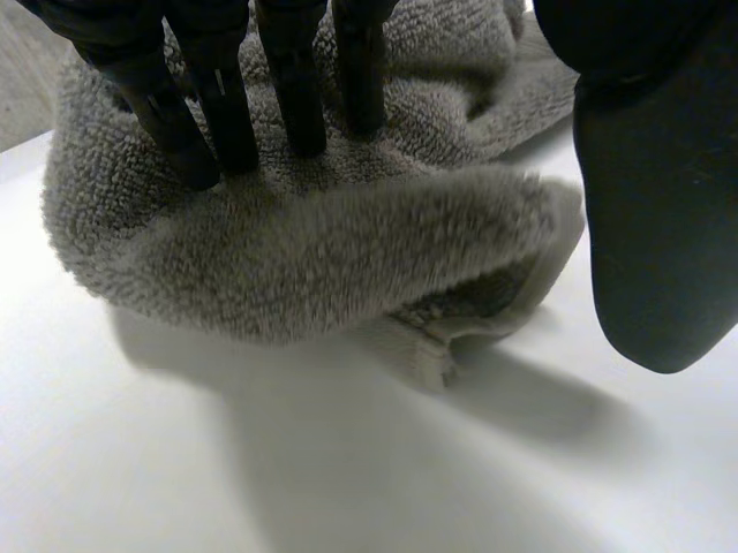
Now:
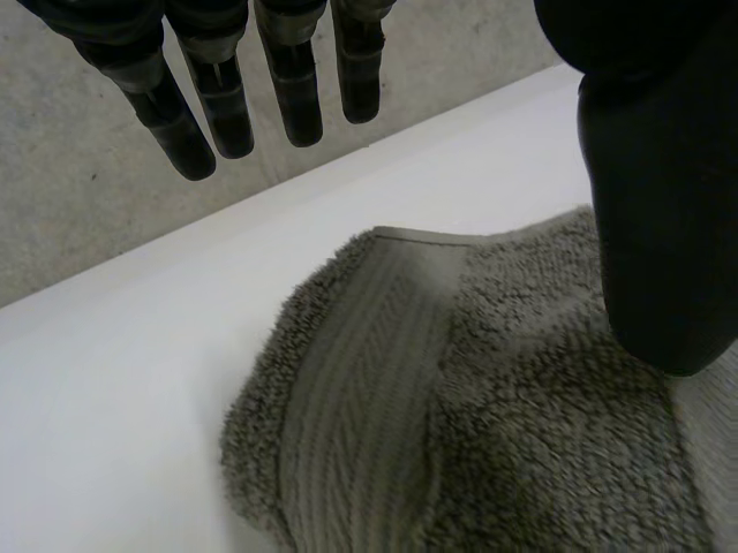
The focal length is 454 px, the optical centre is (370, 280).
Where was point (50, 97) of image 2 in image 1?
out of view
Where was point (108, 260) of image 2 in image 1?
out of view
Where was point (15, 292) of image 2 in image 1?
out of view
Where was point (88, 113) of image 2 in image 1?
out of view
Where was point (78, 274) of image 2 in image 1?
out of view
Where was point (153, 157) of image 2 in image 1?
out of view
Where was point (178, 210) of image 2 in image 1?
out of view
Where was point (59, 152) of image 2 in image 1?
out of view
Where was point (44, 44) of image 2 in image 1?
out of view
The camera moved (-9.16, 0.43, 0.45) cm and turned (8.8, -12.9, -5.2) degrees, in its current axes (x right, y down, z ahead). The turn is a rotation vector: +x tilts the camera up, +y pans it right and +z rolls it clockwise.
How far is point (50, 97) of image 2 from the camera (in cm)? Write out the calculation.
In image 1: out of view, so can't triangulate
Estimated depth ≈ 50.9 cm
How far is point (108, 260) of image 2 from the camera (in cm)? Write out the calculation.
In image 1: out of view, so can't triangulate
Estimated depth ≈ 58.2 cm
